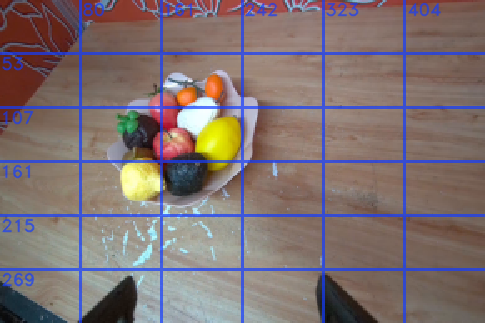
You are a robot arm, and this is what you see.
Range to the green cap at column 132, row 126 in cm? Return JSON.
{"answer_cm": 31.0}

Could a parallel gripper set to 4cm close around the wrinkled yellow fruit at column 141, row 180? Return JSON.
{"answer": false}

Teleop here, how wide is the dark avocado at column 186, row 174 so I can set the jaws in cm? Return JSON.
{"answer_cm": 5.9}

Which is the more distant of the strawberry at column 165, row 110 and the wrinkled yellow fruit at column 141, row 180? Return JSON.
{"answer": "strawberry"}

